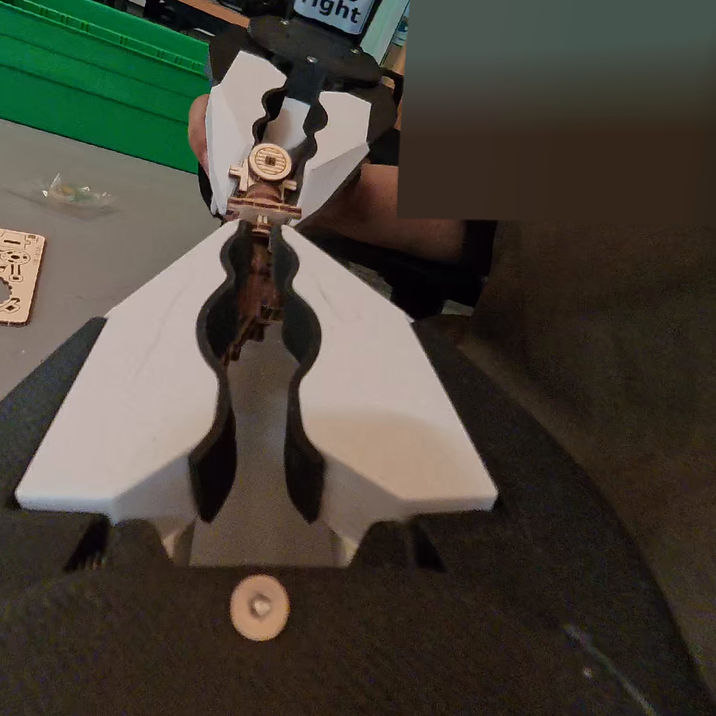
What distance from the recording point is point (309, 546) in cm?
22.8

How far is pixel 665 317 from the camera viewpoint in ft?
0.769

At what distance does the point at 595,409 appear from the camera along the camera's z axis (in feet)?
0.829

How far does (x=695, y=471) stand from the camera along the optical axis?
0.684 ft

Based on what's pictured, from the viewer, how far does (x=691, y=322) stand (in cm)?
22.5

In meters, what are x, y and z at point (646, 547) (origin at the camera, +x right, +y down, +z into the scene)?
(0.095, 0.061, 0.209)

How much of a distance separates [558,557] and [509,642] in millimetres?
15

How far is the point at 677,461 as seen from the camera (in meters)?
0.214

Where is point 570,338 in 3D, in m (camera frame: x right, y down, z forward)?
(0.101, -0.015, 0.275)

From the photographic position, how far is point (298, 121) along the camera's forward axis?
0.227 metres

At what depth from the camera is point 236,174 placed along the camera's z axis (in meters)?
0.147

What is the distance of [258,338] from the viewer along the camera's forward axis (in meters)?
0.161

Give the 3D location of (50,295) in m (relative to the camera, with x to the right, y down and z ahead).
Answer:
(-0.178, -0.037, 0.254)
